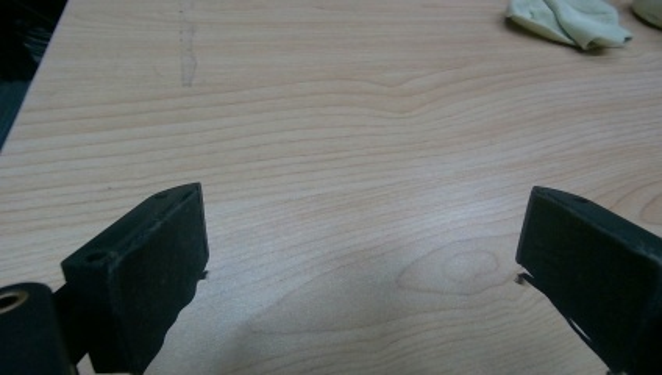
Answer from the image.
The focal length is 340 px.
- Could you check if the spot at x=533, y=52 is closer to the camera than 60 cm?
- Yes.
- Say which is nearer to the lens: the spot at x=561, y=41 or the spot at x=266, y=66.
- Looks like the spot at x=266, y=66.
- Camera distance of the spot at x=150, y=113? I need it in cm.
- Around 18.4 cm.
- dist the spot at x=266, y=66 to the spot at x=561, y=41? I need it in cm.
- About 23.0 cm, straight-line.
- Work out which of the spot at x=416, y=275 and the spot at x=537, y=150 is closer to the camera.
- It's the spot at x=416, y=275.
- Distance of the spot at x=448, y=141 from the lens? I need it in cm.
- 18.4 cm.
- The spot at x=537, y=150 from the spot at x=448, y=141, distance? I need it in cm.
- Roughly 4.9 cm.
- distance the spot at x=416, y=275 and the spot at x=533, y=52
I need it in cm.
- My estimate is 21.8 cm.
